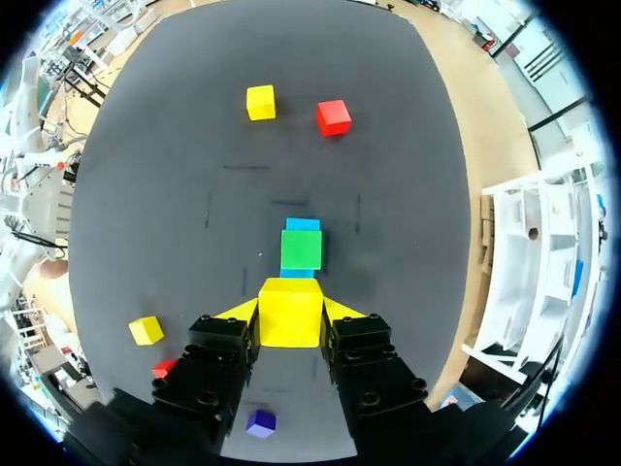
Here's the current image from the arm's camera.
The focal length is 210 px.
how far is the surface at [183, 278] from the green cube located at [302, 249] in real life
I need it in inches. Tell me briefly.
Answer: Around 5.9 inches.
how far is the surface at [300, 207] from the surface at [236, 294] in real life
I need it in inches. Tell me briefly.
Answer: Around 4.6 inches.
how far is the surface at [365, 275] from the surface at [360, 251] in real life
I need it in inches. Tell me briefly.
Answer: Around 1.0 inches.
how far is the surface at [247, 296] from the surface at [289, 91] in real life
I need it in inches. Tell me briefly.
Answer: Around 10.0 inches.
